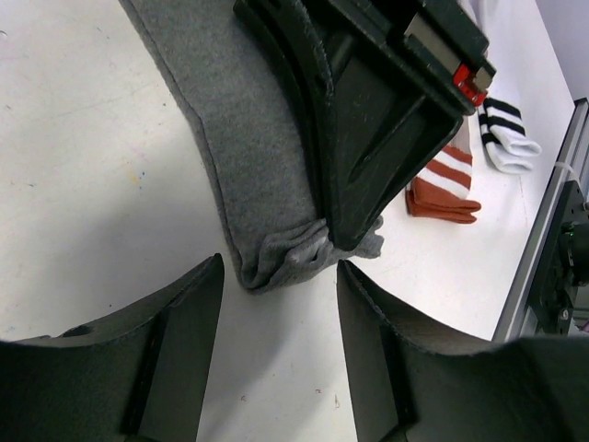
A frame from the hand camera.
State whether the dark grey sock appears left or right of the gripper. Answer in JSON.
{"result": "left"}
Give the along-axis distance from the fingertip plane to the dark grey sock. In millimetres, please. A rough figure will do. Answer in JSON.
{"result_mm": 75}
